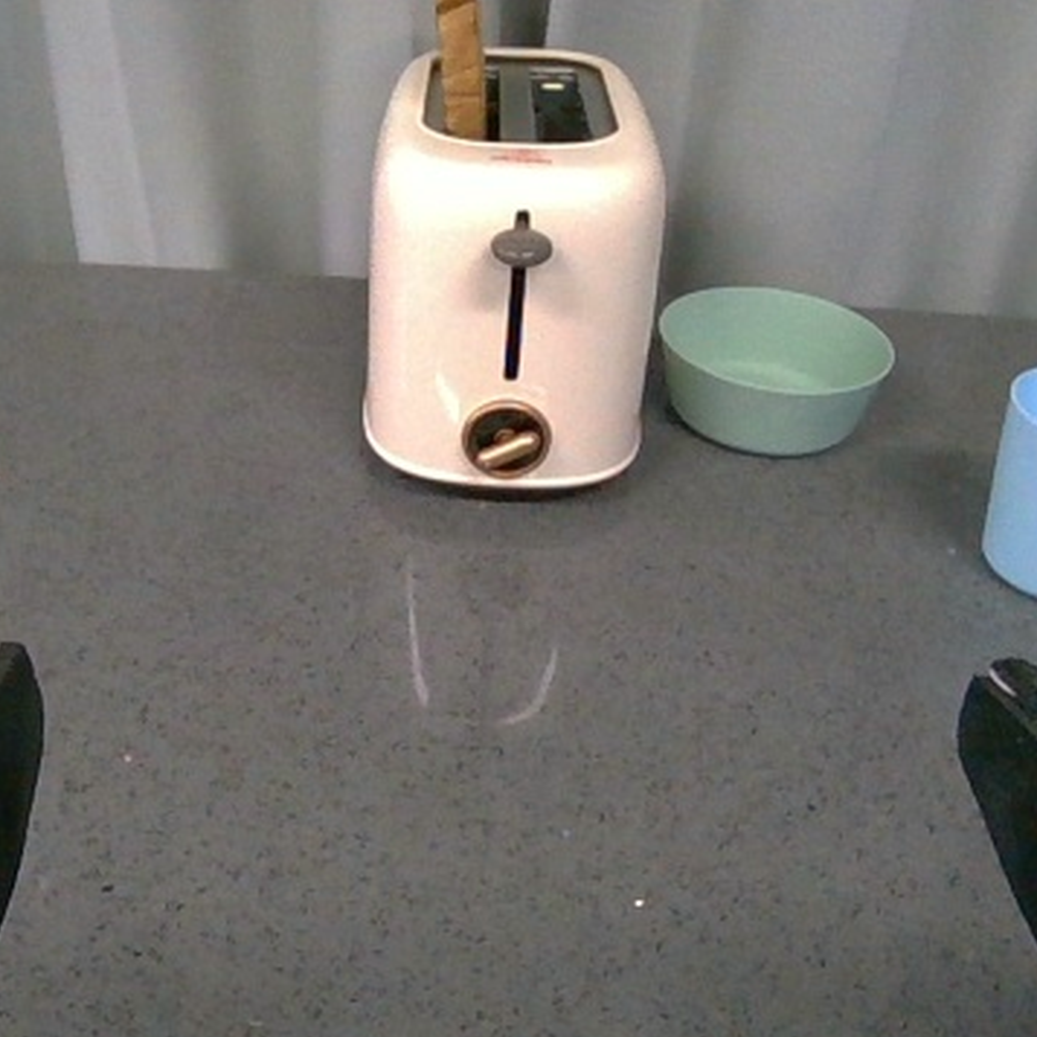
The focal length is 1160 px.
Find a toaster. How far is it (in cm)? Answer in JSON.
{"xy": [515, 242], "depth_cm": 46.1}
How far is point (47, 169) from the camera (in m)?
0.777
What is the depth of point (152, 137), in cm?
73.0
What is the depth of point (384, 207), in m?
0.496
